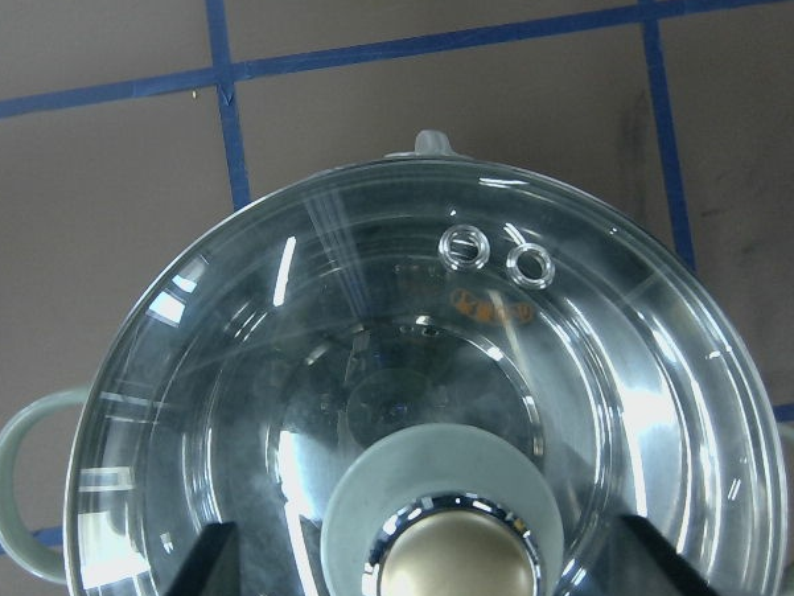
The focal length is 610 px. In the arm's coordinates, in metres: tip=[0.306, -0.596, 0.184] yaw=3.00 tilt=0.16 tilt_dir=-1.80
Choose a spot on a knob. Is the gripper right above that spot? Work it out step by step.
Knob: pixel (457, 576)
Where the gripper would land: (420, 532)
Gap right in the image ≈ 0.008 m
Gap up in the image ≈ -0.004 m
Image right, in the arm's axes = (cos(yaw), sin(yaw)) = (cos(3.00), sin(3.00)) = (-0.990, 0.141)
Image up, in the arm's axes = (-sin(yaw), cos(yaw)) = (-0.141, -0.990)
Move = gap right × image right + gap up × image up = 0.008 × (-0.990, 0.141) + (-0.004) × (-0.141, -0.990) = (-0.007, 0.005) m
Goal = tip + move = (0.306, -0.596) + (-0.007, 0.005) = (0.299, -0.591) m
Length of the move = √((-0.007)² + 0.005²) = 0.009 m
Lined up (within 0.02 m)? 0.009 < 0.02, so yes
